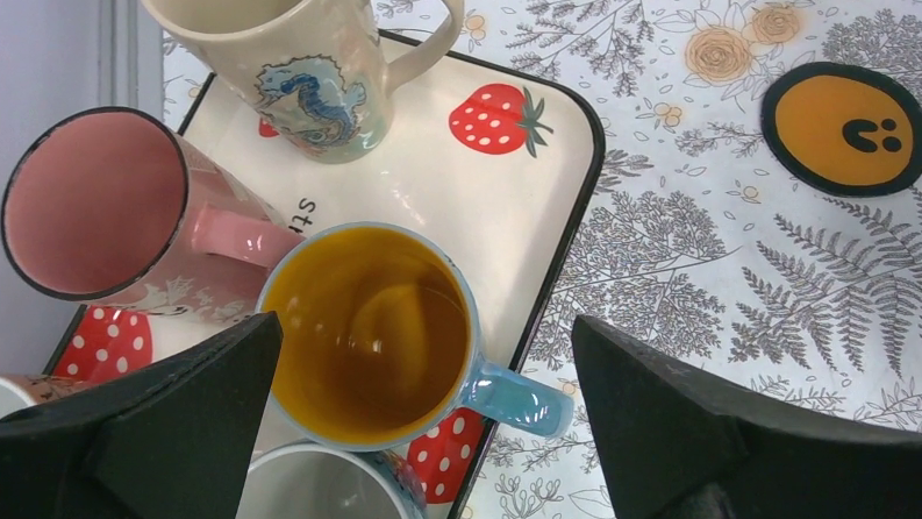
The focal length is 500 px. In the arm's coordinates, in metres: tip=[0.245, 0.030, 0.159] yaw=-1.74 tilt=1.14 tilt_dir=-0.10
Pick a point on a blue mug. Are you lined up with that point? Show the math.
Blue mug: at (383, 363)
Spot straight below the gripper: (461, 359)
Gap right in the image ≈ -0.045 m
Gap up in the image ≈ -0.002 m
Image right, in the arm's axes = (cos(yaw), sin(yaw)) = (cos(-1.74), sin(-1.74)) = (-0.168, -0.986)
Image up, in the arm's axes = (-sin(yaw), cos(yaw)) = (0.986, -0.168)
Move = gap right × image right + gap up × image up = -0.045 × (-0.168, -0.986) + (-0.002) × (0.986, -0.168) = (0.006, 0.045) m
Target = tip + move = (0.245, 0.030) + (0.006, 0.045) = (0.251, 0.075) m
Length of the move = √(0.006² + 0.045²) = 0.045 m
Lined up (within 0.02 m)? 0.045 ≥ 0.02, so no
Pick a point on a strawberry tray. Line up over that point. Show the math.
Strawberry tray: at (474, 179)
Spot straight below the gripper: (461, 359)
Gap right in the image ≈ 0.008 m
Gap up in the image ≈ 0.111 m
Image right, in the arm's axes = (cos(yaw), sin(yaw)) = (cos(-1.74), sin(-1.74)) = (-0.168, -0.986)
Image up, in the arm's axes = (-sin(yaw), cos(yaw)) = (0.986, -0.168)
Move = gap right × image right + gap up × image up = 0.008 × (-0.168, -0.986) + 0.111 × (0.986, -0.168) = (0.108, -0.027) m
Target = tip + move = (0.245, 0.030) + (0.108, -0.027) = (0.353, 0.003) m
Length of the move = √(0.108² + (-0.027)²) = 0.111 m
Lined up before moving (within 0.02 m)? 0.111 ≥ 0.02, so no
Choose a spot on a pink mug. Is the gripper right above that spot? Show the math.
Pink mug: at (140, 234)
Spot straight below the gripper: (461, 359)
Gap right in the image ≈ -0.178 m
Gap up in the image ≈ 0.067 m
Image right, in the arm's axes = (cos(yaw), sin(yaw)) = (cos(-1.74), sin(-1.74)) = (-0.168, -0.986)
Image up, in the arm's axes = (-sin(yaw), cos(yaw)) = (0.986, -0.168)
Move = gap right × image right + gap up × image up = -0.178 × (-0.168, -0.986) + 0.067 × (0.986, -0.168) = (0.096, 0.164) m
Target = tip + move = (0.245, 0.030) + (0.096, 0.164) = (0.341, 0.194) m
Length of the move = √(0.096² + 0.164²) = 0.190 m
Lined up (within 0.02 m)? 0.190 ≥ 0.02, so no
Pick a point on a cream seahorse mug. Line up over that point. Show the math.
Cream seahorse mug: at (279, 32)
Spot straight below the gripper: (461, 359)
Gap right in the image ≈ -0.059 m
Gap up in the image ≈ 0.117 m
Image right, in the arm's axes = (cos(yaw), sin(yaw)) = (cos(-1.74), sin(-1.74)) = (-0.168, -0.986)
Image up, in the arm's axes = (-sin(yaw), cos(yaw)) = (0.986, -0.168)
Move = gap right × image right + gap up × image up = -0.059 × (-0.168, -0.986) + 0.117 × (0.986, -0.168) = (0.125, 0.039) m
Target = tip + move = (0.245, 0.030) + (0.125, 0.039) = (0.370, 0.069) m
Length of the move = √(0.125² + 0.039²) = 0.131 m
Lined up before moving (within 0.02 m)? 0.131 ≥ 0.02, so no
